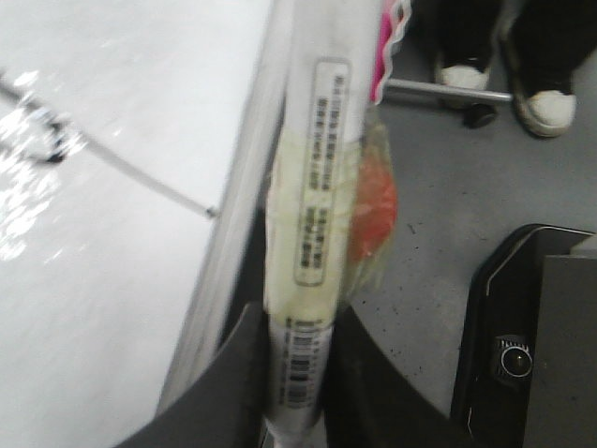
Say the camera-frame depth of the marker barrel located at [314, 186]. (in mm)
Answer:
about 91 millimeters
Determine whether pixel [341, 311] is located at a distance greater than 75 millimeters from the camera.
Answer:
yep
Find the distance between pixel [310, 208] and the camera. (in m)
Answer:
about 0.092 meters
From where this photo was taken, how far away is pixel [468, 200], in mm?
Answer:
about 1053 millimeters
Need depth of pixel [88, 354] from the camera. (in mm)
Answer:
about 199 millimeters
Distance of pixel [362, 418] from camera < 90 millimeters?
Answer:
yep
